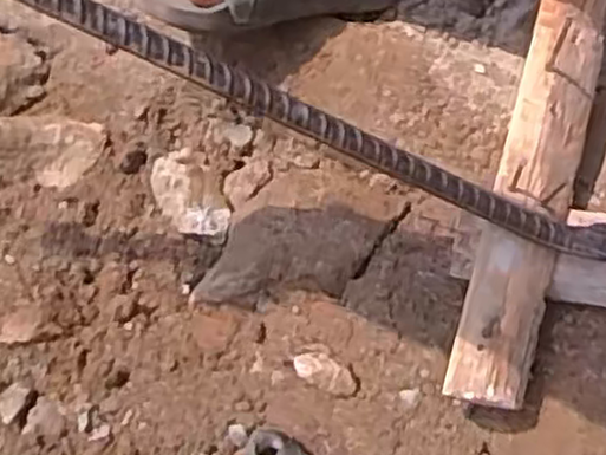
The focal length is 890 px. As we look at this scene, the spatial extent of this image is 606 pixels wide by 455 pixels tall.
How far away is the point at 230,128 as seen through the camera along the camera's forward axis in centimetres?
76.2

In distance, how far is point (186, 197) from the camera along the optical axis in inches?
28.40

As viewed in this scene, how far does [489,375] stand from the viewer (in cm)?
56.0

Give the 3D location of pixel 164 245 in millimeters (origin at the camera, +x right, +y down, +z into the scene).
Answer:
(-109, 14, 722)

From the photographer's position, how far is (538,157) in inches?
24.25

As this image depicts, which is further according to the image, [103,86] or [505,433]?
[103,86]

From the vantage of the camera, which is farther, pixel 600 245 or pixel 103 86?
pixel 103 86

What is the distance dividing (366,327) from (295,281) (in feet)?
0.209

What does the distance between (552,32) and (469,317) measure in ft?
0.780

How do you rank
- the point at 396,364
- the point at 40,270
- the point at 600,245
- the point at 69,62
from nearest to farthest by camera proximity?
1. the point at 600,245
2. the point at 396,364
3. the point at 40,270
4. the point at 69,62

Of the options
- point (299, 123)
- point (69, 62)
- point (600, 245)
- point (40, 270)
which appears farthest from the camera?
point (69, 62)

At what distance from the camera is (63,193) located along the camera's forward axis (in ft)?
2.472

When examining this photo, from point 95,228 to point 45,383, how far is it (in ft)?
0.441

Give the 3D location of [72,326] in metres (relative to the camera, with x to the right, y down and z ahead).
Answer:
(-0.173, 0.074, 0.695)

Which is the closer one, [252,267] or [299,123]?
[299,123]

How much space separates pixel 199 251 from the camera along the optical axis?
0.719 m

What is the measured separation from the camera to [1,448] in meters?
0.641

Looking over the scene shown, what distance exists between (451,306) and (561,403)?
0.105 m

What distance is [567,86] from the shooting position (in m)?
0.647

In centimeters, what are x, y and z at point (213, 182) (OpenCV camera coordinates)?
(-7.3, -3.7, 73.6)

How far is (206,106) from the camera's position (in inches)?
30.29

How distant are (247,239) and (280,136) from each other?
0.105 meters

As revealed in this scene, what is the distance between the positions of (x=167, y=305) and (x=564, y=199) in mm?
307
